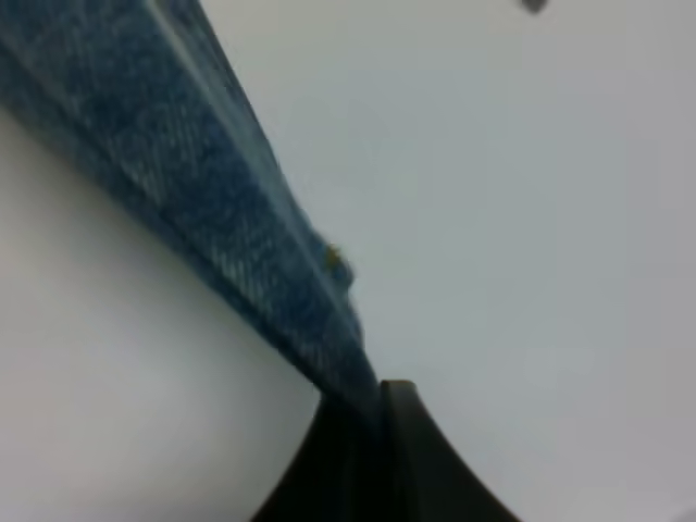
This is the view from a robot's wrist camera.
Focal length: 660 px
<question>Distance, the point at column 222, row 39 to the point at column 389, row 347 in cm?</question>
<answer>The estimated distance from the point at column 389, row 347 to the point at column 222, row 39 is 16.5 cm.</answer>
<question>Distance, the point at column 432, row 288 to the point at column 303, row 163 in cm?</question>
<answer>The estimated distance from the point at column 303, row 163 to the point at column 432, row 288 is 9.2 cm.</answer>
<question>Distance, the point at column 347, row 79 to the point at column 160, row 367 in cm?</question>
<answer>The estimated distance from the point at column 160, row 367 to the point at column 347, row 79 is 15.3 cm.</answer>
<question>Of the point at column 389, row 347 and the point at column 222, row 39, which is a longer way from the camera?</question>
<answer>Of the point at column 389, row 347 and the point at column 222, row 39, the more distant from the viewpoint is the point at column 389, row 347.</answer>
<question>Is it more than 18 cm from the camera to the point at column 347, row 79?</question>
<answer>yes</answer>
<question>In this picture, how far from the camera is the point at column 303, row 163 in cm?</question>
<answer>Looking through the camera, the point at column 303, row 163 is about 29.2 cm away.</answer>
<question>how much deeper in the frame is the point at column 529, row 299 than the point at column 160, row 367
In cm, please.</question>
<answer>The front-to-back separation from the point at column 160, row 367 back to the point at column 529, row 299 is 4.7 cm.</answer>
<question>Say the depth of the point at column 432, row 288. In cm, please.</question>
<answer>Looking through the camera, the point at column 432, row 288 is about 33.1 cm away.</answer>
